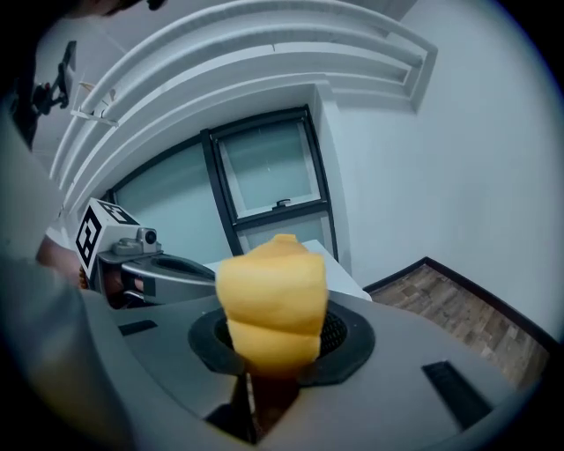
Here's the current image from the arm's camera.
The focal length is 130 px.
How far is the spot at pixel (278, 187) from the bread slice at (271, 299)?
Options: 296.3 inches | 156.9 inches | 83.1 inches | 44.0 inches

44.0 inches

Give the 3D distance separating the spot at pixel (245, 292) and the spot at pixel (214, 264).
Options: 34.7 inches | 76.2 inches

34.7 inches

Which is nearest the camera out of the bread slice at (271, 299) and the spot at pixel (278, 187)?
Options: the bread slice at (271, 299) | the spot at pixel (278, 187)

the bread slice at (271, 299)

